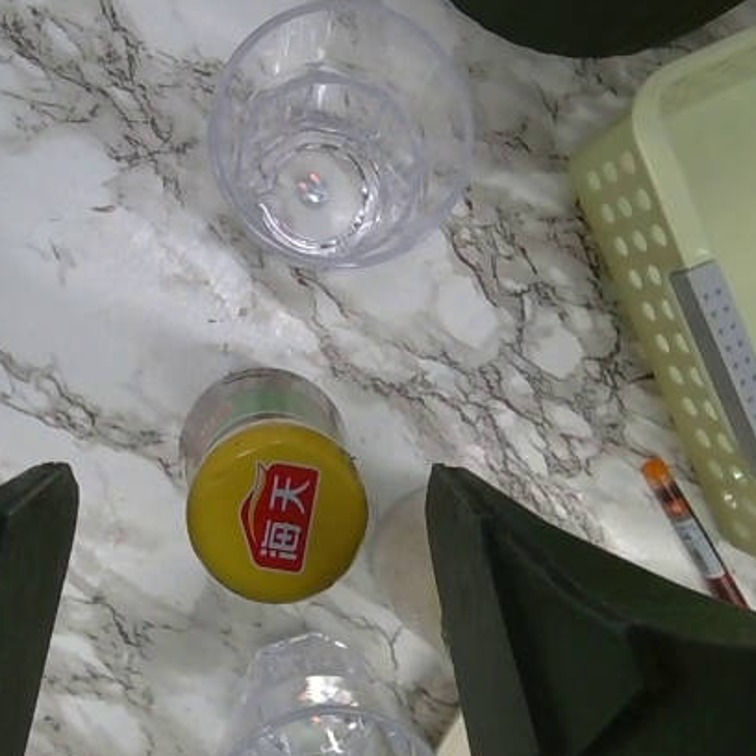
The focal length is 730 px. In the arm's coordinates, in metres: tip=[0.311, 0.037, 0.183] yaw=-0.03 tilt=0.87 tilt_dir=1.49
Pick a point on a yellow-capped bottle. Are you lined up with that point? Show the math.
Yellow-capped bottle: at (277, 517)
Where the gripper would land if lowered vertically: (249, 482)
Gap right in the image ≈ 0.005 m
Gap up in the image ≈ -0.003 m
Image right, in the arm's axes = (cos(yaw), sin(yaw)) = (cos(-0.03), sin(-0.03)) = (1.000, -0.030)
Image up, in the arm's axes = (-sin(yaw), cos(yaw)) = (0.030, 1.000)
Move = gap right · image right + gap up · image up = 0.005 · (1.000, -0.030) + (-0.003) · (0.030, 1.000) = (0.005, -0.003) m
New position = tip + move = (0.311, 0.037) + (0.005, -0.003) = (0.316, 0.034) m
Length of the move = √(0.005² + (-0.003)²) = 0.006 m
Lined up (within 0.02 m)? 0.006 < 0.02, so yes
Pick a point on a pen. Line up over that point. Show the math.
Pen: at (684, 527)
Where the gripper would land if lowered vertically: (249, 482)
Gap right in the image ≈ 0.198 m
Gap up in the image ≈ -0.042 m
Image right, in the arm's axes = (cos(yaw), sin(yaw)) = (cos(-0.03), sin(-0.03)) = (1.000, -0.030)
Image up, in the arm's axes = (-sin(yaw), cos(yaw)) = (0.030, 1.000)
Move = gap right · image right + gap up · image up = 0.198 · (1.000, -0.030) + (-0.042) · (0.030, 1.000) = (0.197, -0.048) m
New position = tip + move = (0.311, 0.037) + (0.197, -0.048) = (0.508, -0.011) m
Length of the move = √(0.197² + (-0.048)²) = 0.203 m
Lined up before moving (within 0.02 m)? 0.203 ≥ 0.02, so no
